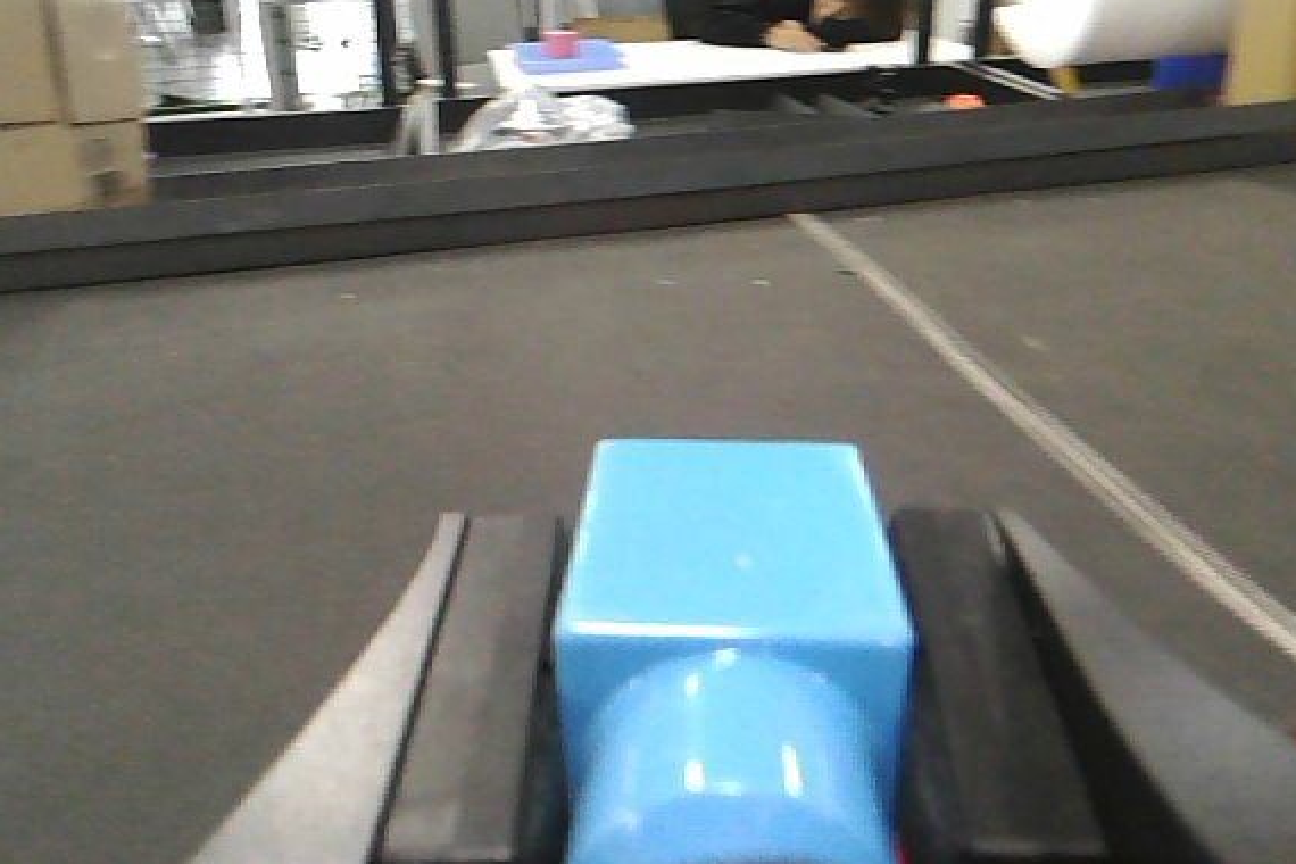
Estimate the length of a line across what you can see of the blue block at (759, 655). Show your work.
Real span ~ 2.8 cm
Edges: (555, 655), (910, 655)
Span in the image = 910 - 555 = 355 px
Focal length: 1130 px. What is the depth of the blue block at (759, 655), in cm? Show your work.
Depth = focal length * real span / span in the image = 1130 * 2.8 / 355 = 8.9 cm
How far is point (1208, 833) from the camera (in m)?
0.068
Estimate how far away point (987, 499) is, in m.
0.711
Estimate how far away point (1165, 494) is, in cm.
70.6
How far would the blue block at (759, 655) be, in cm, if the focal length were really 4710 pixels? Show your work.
Depth = focal length * real span / span in the image = 4710 * 2.8 / 355 = 37.1 cm
